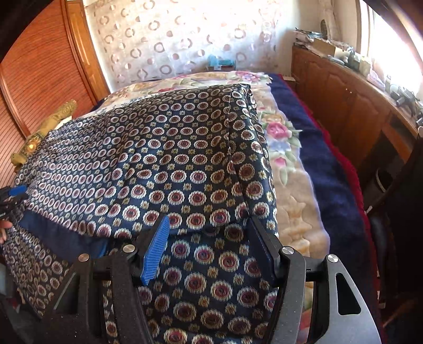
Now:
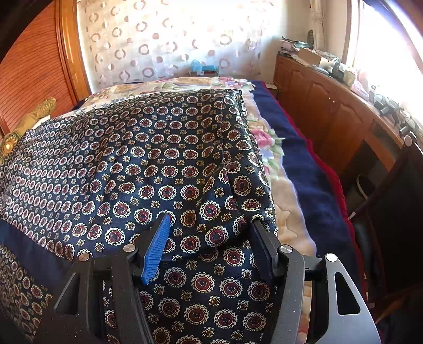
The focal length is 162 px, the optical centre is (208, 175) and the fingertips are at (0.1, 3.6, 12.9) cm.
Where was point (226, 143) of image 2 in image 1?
[232, 132]
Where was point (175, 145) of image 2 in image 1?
[187, 137]
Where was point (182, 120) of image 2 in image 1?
[194, 114]
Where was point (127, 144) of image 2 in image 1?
[145, 137]
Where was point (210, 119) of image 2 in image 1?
[219, 111]
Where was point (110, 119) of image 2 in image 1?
[129, 117]
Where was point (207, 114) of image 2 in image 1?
[217, 107]
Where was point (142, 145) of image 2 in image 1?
[159, 137]
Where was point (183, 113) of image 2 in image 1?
[194, 107]
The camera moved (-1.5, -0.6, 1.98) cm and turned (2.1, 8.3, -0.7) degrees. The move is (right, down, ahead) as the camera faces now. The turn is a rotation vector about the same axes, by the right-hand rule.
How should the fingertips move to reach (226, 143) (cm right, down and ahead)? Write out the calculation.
Same point in image 1: (232, 132)
Lens distortion: small
Corrected for the turn = (232, 132) rotated by (-2.1, -8.3, 0.7) degrees = (209, 139)
Shift in x = 209 - 226 = -17 px
Pixels from centre = 209 - 208 = 1 px
Depth = (focal length * move right - pixels from centre * move ahead) / shift = (162 * (-1.5) - 1 * 1.98) / (-17) = (-243 - 1.98) / (-17) = -244.98 / (-17) = 14.4 cm
Right of the camera = (x - centre x) * depth / focal length = (226 - 208) * 14.4 / 162 = 1.6 cm
Down from the camera = (y - centre y) * depth / focal length = (143 - 175) * 14.4 / 162 = -2.8 cm
Offset = (right, down, depth) - fingertips = (1.6, -2.8, 14.4) - (0.1, 3.6, 12.9) = (1.5, -6.4, 1.5) cm
Between the fingers? no
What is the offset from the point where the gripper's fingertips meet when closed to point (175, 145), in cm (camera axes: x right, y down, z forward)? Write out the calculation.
Same point in image 1: (187, 137)
Lens distortion: too large to triangulate
Depth ≈ 16.5 cm
Right of the camera = (x - centre x) * depth / focal length = (175 - 208) * 16.5 / 162 = -3.4 cm
Down from the camera = (y - centre y) * depth / focal length = (145 - 175) * 16.5 / 162 = -3.1 cm
Offset = (right, down, depth) - fingertips = (-3.4, -3.1, 16.5) - (0.1, 3.6, 12.9) = (-3.5, -6.7, 3.6) cm
Between the fingers? no
